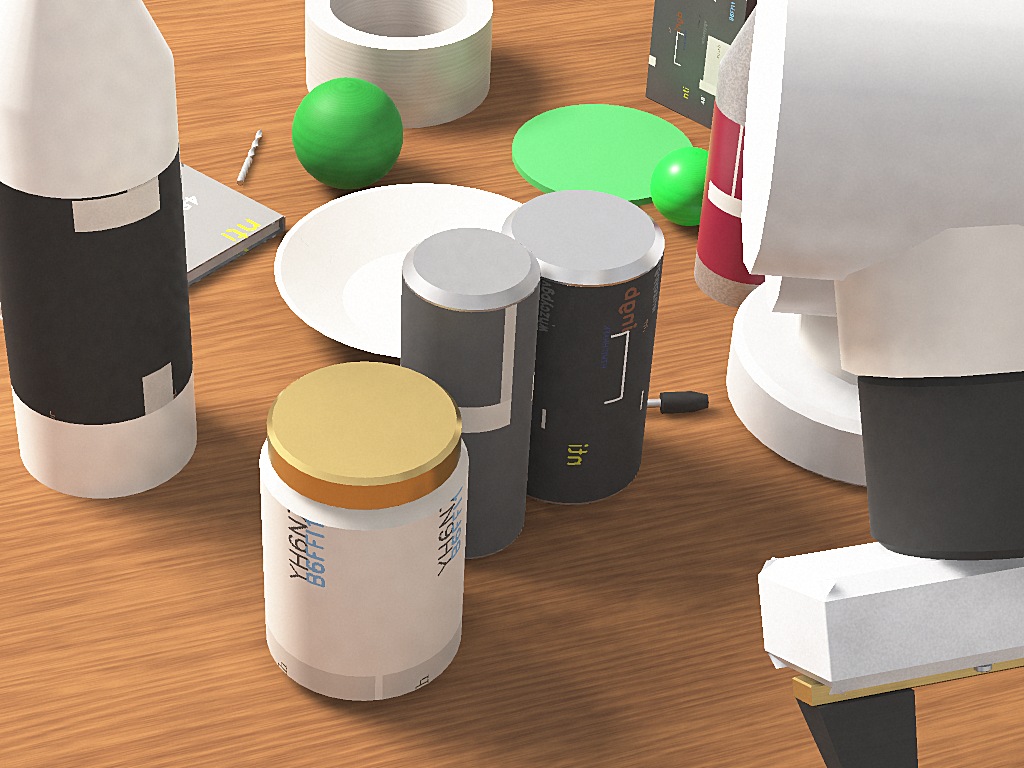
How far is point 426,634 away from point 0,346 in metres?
0.293

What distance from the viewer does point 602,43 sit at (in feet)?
3.945

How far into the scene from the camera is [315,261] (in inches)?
39.06

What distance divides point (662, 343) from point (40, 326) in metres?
0.301

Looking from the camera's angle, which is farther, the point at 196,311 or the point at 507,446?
the point at 196,311

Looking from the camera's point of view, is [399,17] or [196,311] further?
[399,17]

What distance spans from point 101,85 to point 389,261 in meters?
0.274

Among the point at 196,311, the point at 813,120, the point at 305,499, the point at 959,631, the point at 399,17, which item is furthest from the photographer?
the point at 399,17

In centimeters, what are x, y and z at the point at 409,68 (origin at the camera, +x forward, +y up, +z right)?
(109.5, 16.7, -5.4)

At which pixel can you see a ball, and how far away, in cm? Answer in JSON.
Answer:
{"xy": [680, 185], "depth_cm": 102.9}

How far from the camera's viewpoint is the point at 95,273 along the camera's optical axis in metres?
0.801

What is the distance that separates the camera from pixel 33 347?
2.719ft

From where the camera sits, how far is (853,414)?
88.3 cm

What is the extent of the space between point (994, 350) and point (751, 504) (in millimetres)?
359

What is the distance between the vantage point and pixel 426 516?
28.88 inches

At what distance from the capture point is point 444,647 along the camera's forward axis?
0.786 meters

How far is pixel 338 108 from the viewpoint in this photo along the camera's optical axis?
1030 millimetres

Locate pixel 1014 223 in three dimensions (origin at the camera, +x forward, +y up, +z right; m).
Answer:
(0.529, 0.041, 0.128)
